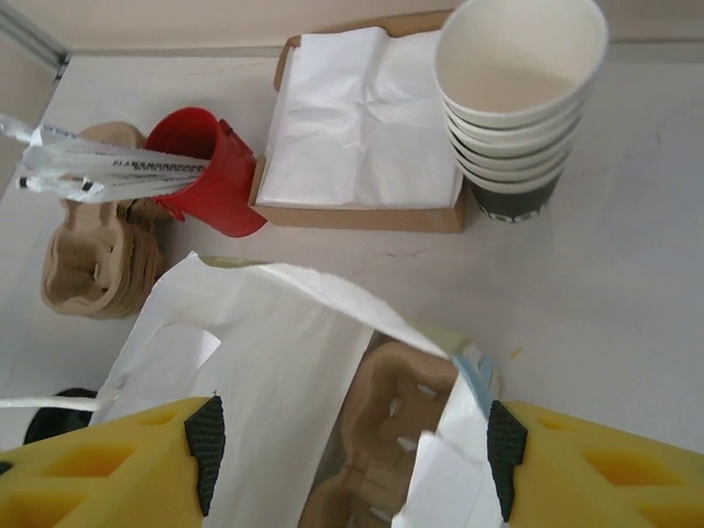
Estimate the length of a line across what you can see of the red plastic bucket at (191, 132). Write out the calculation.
Real span ≈ 12.0 cm
Opposite edges: (193, 107), (212, 227)
Span in the image = √((212 - 193)² + (227 - 107)²) = 121 px
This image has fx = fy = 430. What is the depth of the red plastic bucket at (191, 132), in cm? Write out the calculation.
Distance = focal length × real span / span in the image = 430 × 12.0 / 121 = 42.6 cm
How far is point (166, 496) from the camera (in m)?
0.07
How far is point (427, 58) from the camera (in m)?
0.42
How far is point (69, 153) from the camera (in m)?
0.34
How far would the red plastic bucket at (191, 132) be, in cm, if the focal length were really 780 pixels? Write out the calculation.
Distance = focal length × real span / span in the image = 780 × 12.0 / 121 = 77.4 cm
